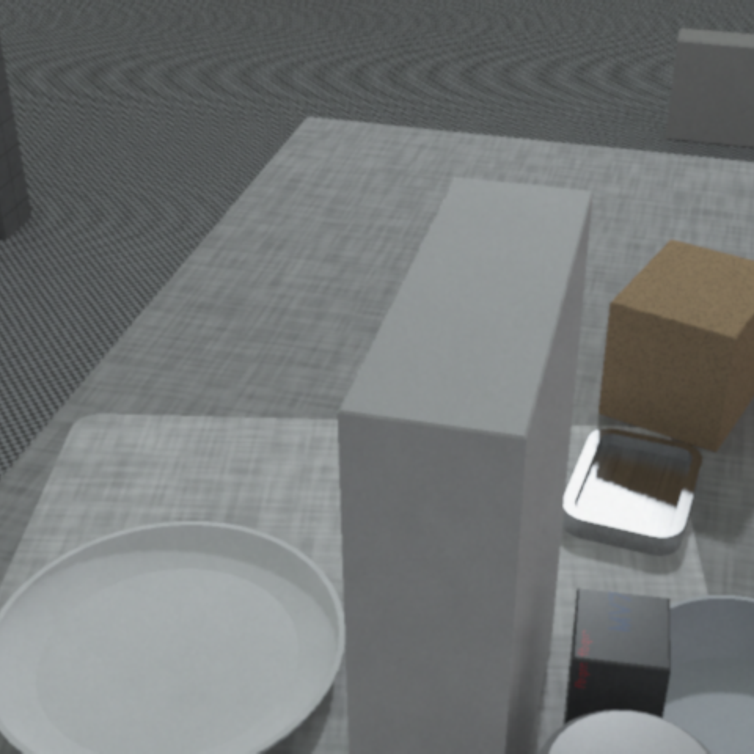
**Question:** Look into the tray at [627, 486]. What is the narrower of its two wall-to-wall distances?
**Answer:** 0.06 m

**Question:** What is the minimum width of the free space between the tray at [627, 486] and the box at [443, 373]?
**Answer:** 0.08 m

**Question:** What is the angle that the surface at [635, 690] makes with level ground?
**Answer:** 90°

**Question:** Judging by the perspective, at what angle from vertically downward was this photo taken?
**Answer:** 57°

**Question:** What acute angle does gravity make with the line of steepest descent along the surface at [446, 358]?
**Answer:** 90°

